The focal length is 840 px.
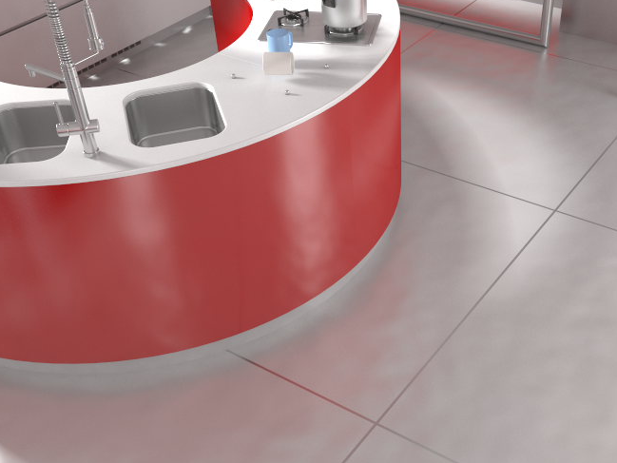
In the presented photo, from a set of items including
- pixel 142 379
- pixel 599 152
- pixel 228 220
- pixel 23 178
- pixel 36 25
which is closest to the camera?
pixel 23 178

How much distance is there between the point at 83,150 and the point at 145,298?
1.78 ft

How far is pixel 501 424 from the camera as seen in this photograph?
2838 millimetres

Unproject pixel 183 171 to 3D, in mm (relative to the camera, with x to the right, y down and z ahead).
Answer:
(-393, -187, 2713)

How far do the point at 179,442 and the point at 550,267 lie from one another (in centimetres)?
168

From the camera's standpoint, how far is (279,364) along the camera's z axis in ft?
10.4

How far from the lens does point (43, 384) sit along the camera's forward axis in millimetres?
3176

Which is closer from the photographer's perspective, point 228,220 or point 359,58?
point 228,220

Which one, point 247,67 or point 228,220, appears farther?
point 247,67

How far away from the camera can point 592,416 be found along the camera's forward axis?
2830 millimetres

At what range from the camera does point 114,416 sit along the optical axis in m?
3.02

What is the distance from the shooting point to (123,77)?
17.1 ft

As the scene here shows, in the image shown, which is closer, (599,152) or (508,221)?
(508,221)

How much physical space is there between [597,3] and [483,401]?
10.4 feet

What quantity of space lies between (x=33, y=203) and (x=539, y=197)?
7.49 feet

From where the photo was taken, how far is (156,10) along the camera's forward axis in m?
5.43

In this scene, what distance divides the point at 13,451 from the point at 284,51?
66.6 inches

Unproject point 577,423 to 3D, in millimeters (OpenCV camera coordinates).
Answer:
(925, 660, 2812)

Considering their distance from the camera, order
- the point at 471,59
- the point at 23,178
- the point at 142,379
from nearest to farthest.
the point at 23,178
the point at 142,379
the point at 471,59

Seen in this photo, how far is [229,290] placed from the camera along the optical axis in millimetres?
3044

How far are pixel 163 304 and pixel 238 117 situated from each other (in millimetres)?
700

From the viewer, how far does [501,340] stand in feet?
10.4

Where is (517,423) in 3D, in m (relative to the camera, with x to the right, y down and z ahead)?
(0.72, 0.66, 2.84)
